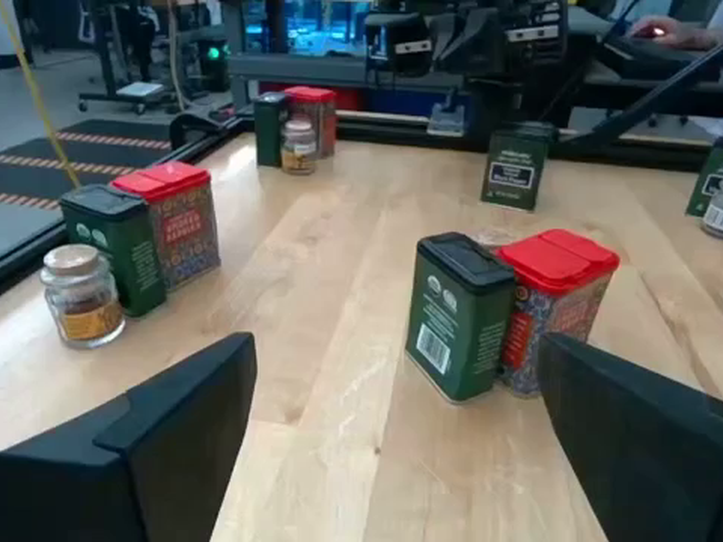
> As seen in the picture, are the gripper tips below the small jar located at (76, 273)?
Yes.
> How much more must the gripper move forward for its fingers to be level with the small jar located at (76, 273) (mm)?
Approximately 179 millimeters.
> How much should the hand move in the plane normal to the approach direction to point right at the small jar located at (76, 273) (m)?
Left 0.176 meters; down 0.043 meters.
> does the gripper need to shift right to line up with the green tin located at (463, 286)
Yes.
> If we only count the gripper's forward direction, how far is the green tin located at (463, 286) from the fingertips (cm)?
Approximately 13.8 centimeters.
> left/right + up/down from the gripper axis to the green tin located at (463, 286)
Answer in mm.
Right 48 millimeters; down 36 millimeters.
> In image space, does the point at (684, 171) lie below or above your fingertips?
Above.
